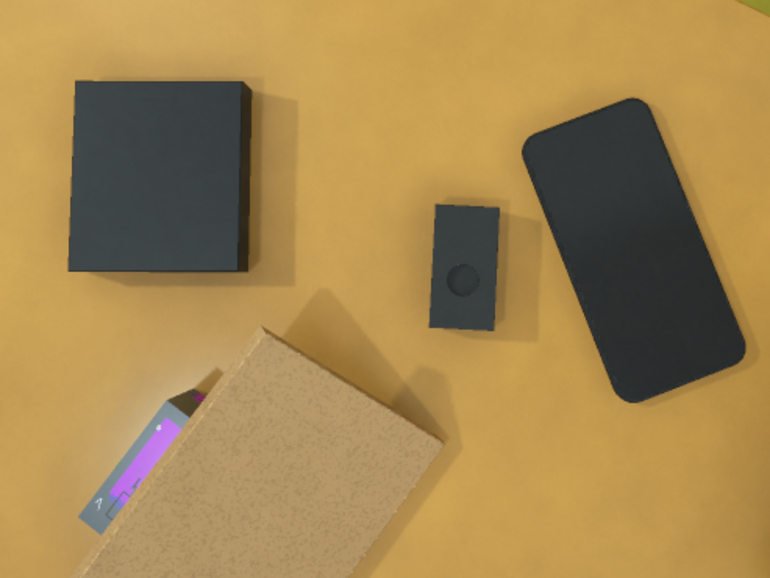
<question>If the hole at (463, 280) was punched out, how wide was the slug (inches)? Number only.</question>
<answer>0.6</answer>
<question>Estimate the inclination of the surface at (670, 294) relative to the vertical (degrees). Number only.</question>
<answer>90</answer>
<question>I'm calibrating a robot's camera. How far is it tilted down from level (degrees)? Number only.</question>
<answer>87</answer>
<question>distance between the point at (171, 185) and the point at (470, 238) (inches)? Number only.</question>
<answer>5.9</answer>
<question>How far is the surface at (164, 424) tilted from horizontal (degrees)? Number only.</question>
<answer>0</answer>
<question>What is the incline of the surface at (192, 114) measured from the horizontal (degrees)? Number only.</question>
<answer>0</answer>
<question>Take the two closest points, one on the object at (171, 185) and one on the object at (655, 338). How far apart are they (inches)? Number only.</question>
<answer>5.5</answer>
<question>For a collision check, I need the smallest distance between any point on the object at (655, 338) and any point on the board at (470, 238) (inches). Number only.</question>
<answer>0.9</answer>
